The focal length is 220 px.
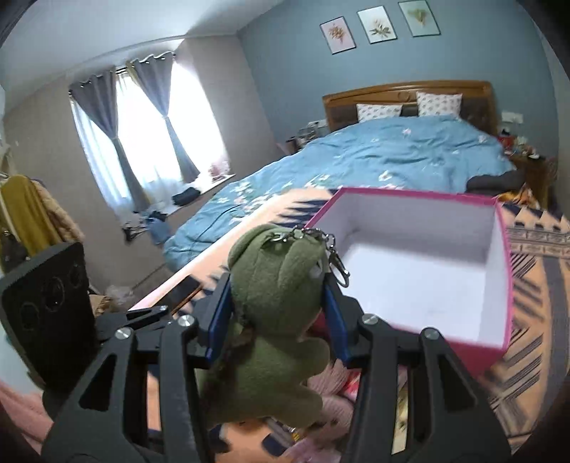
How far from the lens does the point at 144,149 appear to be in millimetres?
2014

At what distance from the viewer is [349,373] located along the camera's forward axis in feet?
0.612

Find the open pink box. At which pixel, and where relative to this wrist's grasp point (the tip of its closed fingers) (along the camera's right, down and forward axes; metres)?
(410,194), offset (0.217, -0.083, 0.177)

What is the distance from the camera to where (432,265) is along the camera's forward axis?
11.17 inches

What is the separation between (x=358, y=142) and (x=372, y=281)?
136.2 centimetres

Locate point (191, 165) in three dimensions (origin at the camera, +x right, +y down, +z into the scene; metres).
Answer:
(-0.993, -0.680, 2.366)

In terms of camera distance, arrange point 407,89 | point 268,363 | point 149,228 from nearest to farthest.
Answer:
point 268,363 → point 407,89 → point 149,228

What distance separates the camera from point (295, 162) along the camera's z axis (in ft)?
4.633

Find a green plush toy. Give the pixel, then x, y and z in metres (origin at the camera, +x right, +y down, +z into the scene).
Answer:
(278, 356), at (0.001, 0.061, 0.087)

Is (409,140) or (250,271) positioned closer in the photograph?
(250,271)

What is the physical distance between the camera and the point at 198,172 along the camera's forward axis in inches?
95.97

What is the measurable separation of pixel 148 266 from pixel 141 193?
2.544ft

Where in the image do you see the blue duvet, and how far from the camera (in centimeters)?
(392, 157), 89.2 centimeters

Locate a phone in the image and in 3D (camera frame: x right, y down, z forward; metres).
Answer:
(182, 289), at (-0.220, 0.154, 0.463)

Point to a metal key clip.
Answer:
(337,264)

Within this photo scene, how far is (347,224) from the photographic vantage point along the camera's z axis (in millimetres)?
423

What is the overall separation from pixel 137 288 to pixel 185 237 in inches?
50.43

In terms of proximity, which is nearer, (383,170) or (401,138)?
(383,170)

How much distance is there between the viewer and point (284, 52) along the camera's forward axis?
2023mm

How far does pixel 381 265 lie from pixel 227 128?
250.8 centimetres

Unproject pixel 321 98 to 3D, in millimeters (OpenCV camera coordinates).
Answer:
(503, -1389, 2115)

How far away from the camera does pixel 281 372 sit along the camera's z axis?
0.264ft
